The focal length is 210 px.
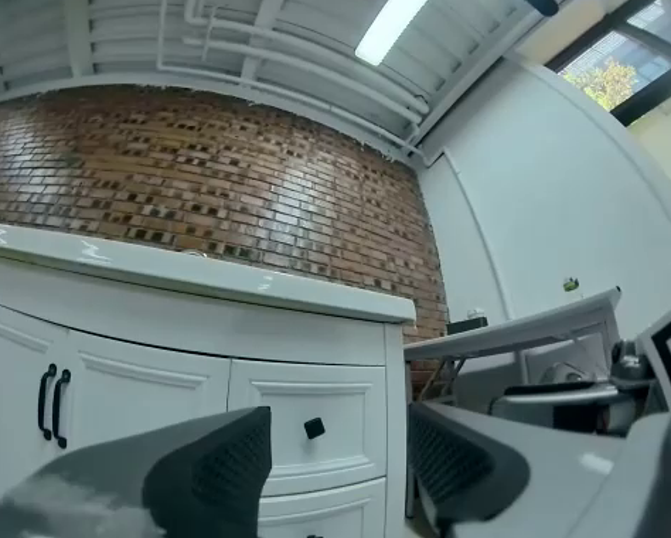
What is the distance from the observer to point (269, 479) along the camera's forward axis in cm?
22.6

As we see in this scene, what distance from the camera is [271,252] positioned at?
91.7 cm

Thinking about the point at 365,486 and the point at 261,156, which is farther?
the point at 261,156

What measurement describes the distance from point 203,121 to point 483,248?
1.881 m

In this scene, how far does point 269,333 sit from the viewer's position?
335 mm

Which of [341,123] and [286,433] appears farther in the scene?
[341,123]

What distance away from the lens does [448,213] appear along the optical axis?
4.585ft

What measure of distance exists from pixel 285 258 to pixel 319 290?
0.606 metres

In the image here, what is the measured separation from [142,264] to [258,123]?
56.44 inches

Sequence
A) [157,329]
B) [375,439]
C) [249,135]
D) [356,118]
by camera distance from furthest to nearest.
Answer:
[356,118]
[249,135]
[375,439]
[157,329]

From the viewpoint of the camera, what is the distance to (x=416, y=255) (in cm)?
130.5

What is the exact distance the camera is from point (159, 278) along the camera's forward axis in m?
0.267

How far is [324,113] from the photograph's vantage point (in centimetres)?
157.9

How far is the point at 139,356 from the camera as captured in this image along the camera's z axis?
0.763 ft

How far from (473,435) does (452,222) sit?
1546mm

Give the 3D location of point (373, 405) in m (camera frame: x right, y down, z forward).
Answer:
(0.071, 0.253, 0.346)

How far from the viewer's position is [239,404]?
10.49 inches

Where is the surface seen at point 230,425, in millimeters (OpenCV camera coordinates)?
(-38, 54, 59)

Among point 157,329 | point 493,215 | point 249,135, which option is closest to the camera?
point 157,329

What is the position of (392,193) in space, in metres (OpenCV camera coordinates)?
(0.408, -0.549, 1.486)

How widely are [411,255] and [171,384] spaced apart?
1285mm

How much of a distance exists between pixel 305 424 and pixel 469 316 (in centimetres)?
87.7

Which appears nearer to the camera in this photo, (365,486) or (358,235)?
(365,486)
